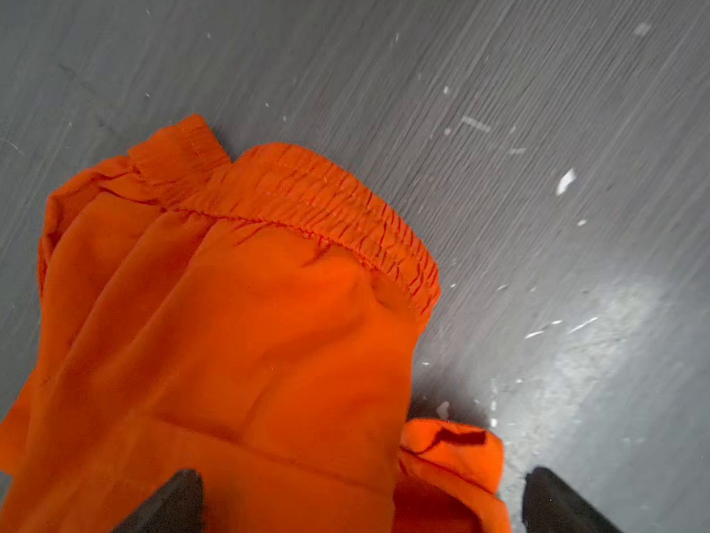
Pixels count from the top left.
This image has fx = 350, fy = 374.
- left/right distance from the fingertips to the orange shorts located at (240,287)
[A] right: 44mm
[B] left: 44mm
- B
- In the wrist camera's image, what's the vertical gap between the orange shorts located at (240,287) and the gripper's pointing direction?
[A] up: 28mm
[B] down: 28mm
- A
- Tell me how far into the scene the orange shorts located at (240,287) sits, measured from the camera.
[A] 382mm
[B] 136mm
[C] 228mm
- B
